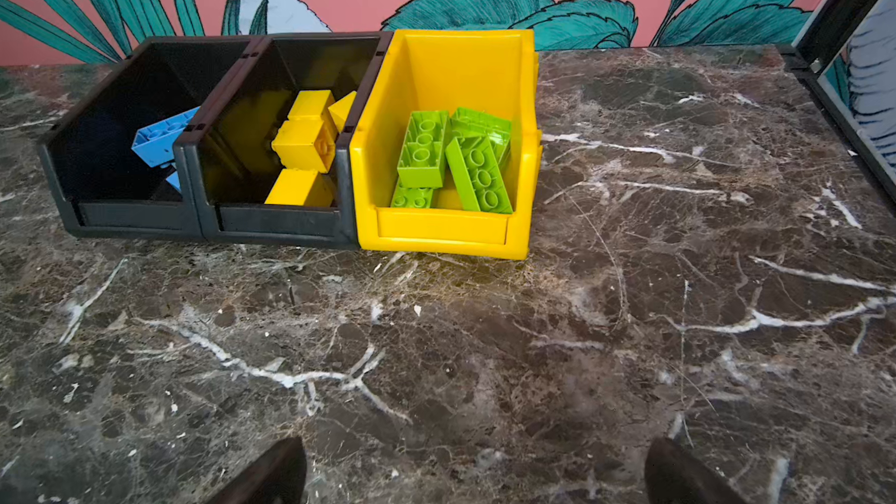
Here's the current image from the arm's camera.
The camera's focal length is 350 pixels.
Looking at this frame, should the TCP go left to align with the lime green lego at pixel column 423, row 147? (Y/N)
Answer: Y
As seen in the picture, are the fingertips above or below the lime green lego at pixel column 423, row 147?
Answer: The fingertips appear below the lime green lego at pixel column 423, row 147 in the picture.
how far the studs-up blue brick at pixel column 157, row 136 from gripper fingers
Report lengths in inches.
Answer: Around 14.4 inches to the studs-up blue brick at pixel column 157, row 136.
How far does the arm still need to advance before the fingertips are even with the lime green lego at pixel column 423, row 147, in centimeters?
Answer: Around 20.8 centimeters forward.
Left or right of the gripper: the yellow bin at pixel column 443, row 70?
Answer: Left for the yellow bin at pixel column 443, row 70.
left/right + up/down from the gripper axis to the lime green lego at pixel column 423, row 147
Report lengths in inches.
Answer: The sideways and vertical offset from the gripper's axis to the lime green lego at pixel column 423, row 147 is 1.4 inches left and 1.6 inches up.
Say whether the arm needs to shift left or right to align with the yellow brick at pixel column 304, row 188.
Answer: Left.
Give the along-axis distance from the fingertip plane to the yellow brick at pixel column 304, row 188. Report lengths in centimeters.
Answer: Approx. 20.4 centimeters.
